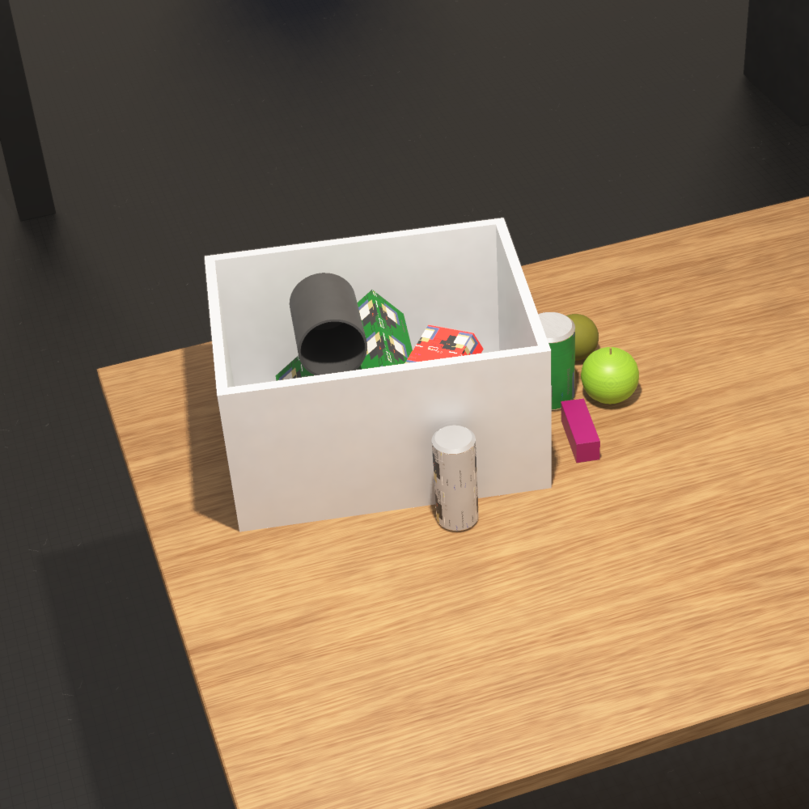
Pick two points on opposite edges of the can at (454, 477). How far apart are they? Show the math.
Real span ≈ 5.1 cm
Edge pixels: (435, 478), (477, 477)
Span in the image = sqrt((477 - 435)^2 + (478 - 477)^2) = 42 px
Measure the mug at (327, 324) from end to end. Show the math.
Real span ≈ 12.8 cm
Edge pixels: (318, 274), (337, 372)
Span in the image = sqrt((337 - 318)^2 + (372 - 274)^2) = 100 px
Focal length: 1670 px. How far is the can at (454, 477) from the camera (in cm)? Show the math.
Depth = focal length * real span / span in the image = 1670 * 5.1 / 42 = 202.8 cm
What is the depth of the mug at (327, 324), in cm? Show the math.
Depth = focal length * real span / span in the image = 1670 * 12.8 / 100 = 213.8 cm
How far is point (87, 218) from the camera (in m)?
3.854
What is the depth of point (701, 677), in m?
1.872
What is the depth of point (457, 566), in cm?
203.2
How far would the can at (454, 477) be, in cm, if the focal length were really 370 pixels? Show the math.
Depth = focal length * real span / span in the image = 370 * 5.1 / 42 = 44.9 cm
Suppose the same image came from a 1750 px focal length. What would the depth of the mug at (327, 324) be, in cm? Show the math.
Depth = focal length * real span / span in the image = 1750 * 12.8 / 100 = 224.0 cm
